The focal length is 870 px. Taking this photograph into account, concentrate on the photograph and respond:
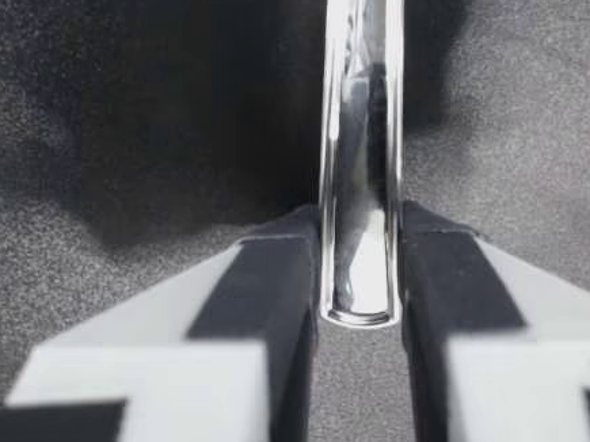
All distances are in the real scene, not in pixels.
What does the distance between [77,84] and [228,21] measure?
1.11 inches

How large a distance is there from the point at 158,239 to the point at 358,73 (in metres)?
0.054

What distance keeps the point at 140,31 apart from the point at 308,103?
32mm

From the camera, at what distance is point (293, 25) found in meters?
0.150

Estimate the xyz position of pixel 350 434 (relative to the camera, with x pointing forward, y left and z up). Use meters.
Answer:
(0.193, -0.012, -0.047)

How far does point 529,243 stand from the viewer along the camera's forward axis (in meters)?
0.174

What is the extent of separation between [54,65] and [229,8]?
31mm

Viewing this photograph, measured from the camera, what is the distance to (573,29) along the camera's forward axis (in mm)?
154

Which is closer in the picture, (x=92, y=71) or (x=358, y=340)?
(x=92, y=71)

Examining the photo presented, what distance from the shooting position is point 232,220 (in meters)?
0.166

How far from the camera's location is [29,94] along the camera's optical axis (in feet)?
0.500

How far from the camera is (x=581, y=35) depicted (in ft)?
0.507

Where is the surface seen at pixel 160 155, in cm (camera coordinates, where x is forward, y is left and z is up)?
(15.9, 2.4, 1.2)

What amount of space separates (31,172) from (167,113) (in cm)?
2.7

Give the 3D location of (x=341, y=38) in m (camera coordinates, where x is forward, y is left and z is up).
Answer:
(0.137, -0.007, 0.029)

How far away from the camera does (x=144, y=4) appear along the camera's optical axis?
0.481 ft

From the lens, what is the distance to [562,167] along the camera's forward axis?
0.167m

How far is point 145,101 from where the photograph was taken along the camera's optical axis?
6.08 inches
